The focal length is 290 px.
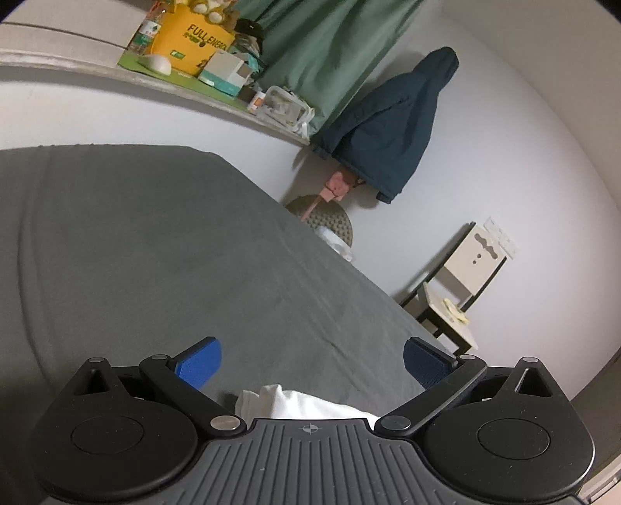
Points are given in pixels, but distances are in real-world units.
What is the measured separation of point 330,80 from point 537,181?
4.960 feet

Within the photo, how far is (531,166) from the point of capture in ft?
4.66

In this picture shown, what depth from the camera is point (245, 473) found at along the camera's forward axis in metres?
0.04

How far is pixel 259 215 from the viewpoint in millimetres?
586

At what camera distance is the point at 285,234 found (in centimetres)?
60.0

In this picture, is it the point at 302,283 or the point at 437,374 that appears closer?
the point at 437,374

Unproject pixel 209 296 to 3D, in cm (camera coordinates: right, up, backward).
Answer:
(-11.4, -2.9, -31.4)

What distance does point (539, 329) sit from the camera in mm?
1641

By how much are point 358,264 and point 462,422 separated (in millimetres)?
1848

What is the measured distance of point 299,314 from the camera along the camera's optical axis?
1.332 feet

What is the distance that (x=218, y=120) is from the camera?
0.65 meters

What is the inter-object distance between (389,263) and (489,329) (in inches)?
35.86

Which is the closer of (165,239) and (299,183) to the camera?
(165,239)

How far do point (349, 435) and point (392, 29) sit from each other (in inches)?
62.09

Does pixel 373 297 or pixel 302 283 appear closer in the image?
pixel 302 283

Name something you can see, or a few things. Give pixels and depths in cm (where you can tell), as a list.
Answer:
- dark jacket (392, 128): 124.1 cm
- chair (473, 264): 164.0 cm
- green curtain (322, 51): 109.5 cm
- white garment (295, 402)
- ledge (217, 97): 55.8 cm
- yellow bag (190, 43): 65.7 cm

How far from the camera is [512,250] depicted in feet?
5.24

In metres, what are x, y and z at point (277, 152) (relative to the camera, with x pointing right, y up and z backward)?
(-0.135, 0.503, -1.155)
